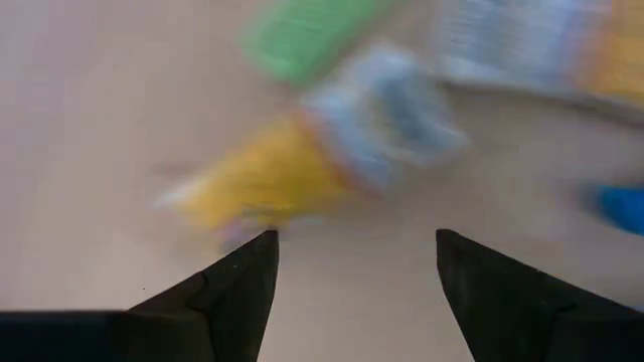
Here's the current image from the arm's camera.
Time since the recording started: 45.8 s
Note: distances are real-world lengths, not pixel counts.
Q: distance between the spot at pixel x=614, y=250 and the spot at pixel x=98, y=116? approximately 203 mm
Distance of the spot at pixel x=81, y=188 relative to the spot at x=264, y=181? approximately 79 mm
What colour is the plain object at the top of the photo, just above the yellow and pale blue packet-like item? Green
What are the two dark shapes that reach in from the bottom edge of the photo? They are the fingers of the gripper.
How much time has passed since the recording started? 45.8 seconds
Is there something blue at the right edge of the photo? Yes, there is.
